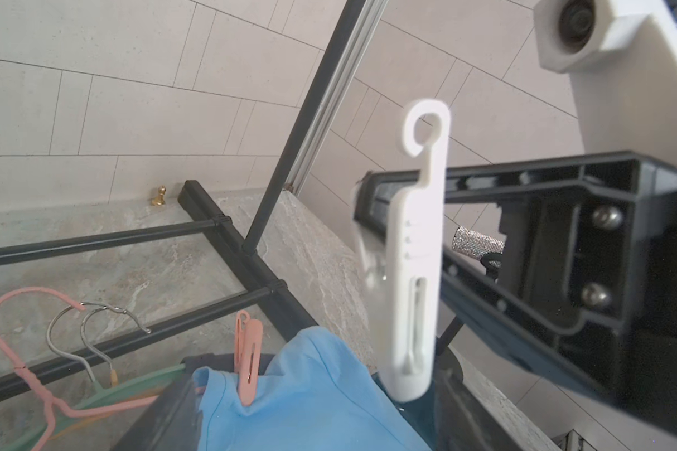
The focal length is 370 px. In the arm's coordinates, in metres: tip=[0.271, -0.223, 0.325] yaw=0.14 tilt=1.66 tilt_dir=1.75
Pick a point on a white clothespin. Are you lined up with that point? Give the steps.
White clothespin: pixel (405, 314)
Where the gripper would land if lowered vertically: below the image
Offset right in the image ≈ 0.017 m
Offset up in the image ≈ 0.010 m
Image right, in the arm's axes = (cos(yaw), sin(yaw)) = (cos(0.14), sin(0.14)) = (0.990, 0.140)
Image up, in the arm's axes = (-sin(yaw), cos(yaw)) = (-0.140, 0.990)
Move = offset right × image right + offset up × image up = 0.017 × (0.990, 0.140) + 0.010 × (-0.140, 0.990) = (0.015, 0.012) m
Target = tip + move = (0.271, -0.223) + (0.015, 0.012) = (0.286, -0.211) m
Length of the move = √(0.015² + 0.012²) = 0.019 m
Lined up (within 0.02 m)? 0.019 < 0.02, so yes
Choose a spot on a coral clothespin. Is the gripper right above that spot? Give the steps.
Coral clothespin: pixel (252, 358)
Where the gripper would land if lowered vertically: below the image
Offset right in the image ≈ 0.017 m
Offset up in the image ≈ 0.175 m
Image right, in the arm's axes = (cos(yaw), sin(yaw)) = (cos(0.14), sin(0.14)) = (0.990, 0.140)
Image up, in the arm's axes = (-sin(yaw), cos(yaw)) = (-0.140, 0.990)
Move = offset right × image right + offset up × image up = 0.017 × (0.990, 0.140) + 0.175 × (-0.140, 0.990) = (-0.008, 0.176) m
Target = tip + move = (0.271, -0.223) + (-0.008, 0.176) = (0.263, -0.047) m
Length of the move = √((-0.008)² + 0.176²) = 0.176 m
Lined up (within 0.02 m)? 0.176 ≥ 0.02, so no
